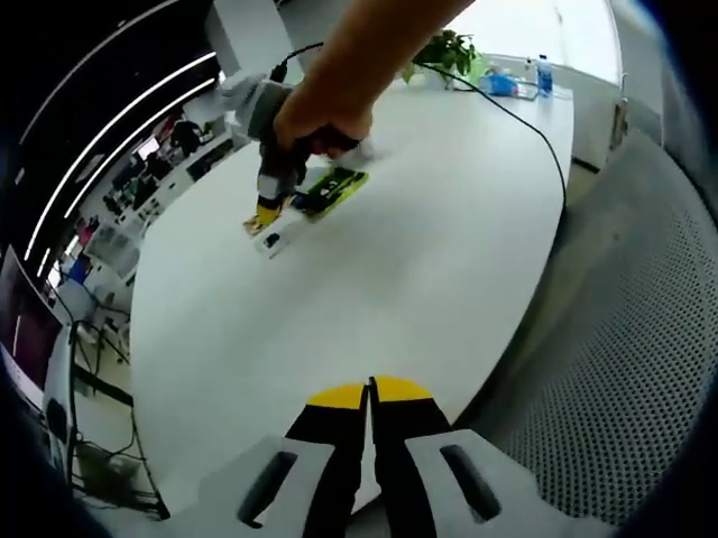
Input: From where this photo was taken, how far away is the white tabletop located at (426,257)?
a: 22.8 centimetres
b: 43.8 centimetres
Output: a
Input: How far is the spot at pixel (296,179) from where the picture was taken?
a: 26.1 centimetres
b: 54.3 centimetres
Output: a
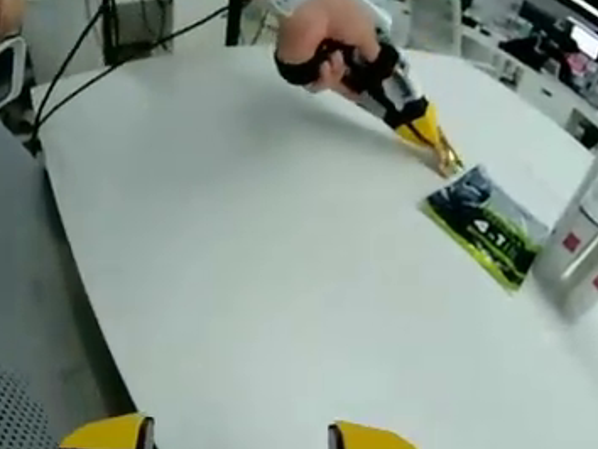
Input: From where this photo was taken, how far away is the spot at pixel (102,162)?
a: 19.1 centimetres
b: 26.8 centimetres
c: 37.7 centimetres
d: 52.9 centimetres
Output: b
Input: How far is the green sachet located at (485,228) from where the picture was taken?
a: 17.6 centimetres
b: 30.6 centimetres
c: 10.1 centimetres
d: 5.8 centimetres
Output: b
